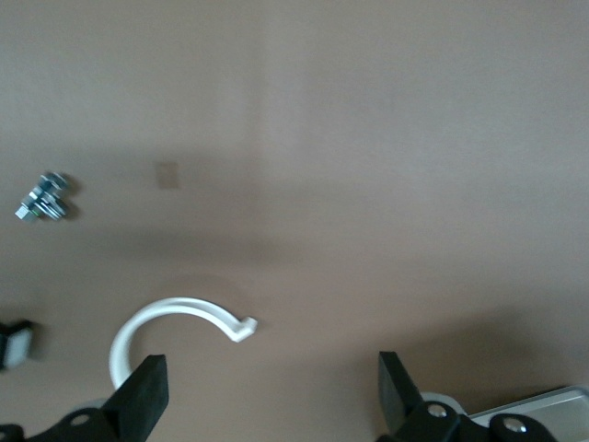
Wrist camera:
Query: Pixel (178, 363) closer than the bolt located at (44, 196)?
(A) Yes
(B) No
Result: B
